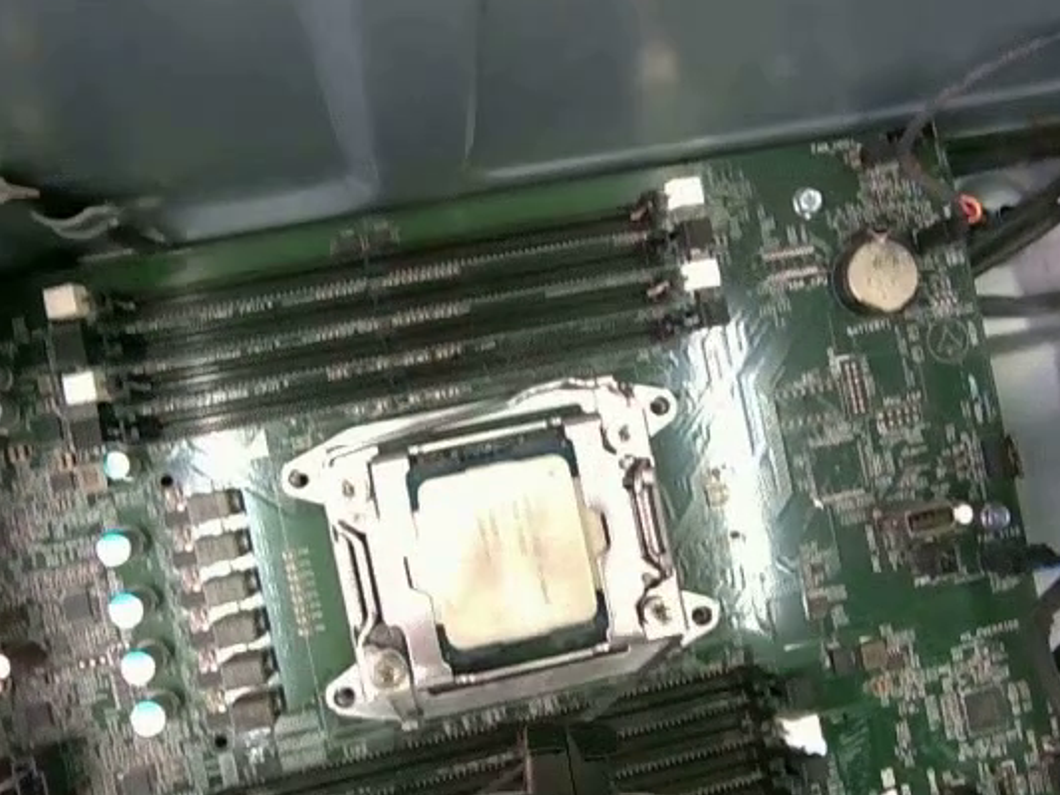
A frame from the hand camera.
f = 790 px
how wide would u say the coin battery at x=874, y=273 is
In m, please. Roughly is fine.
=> Around 0.02 m across.
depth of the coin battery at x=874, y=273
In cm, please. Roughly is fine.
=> I'd say 21 cm.
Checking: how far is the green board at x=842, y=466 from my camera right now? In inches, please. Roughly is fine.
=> Depth: 8 in.
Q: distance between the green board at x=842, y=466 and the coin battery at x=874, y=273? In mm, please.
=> I'd say 52 mm.
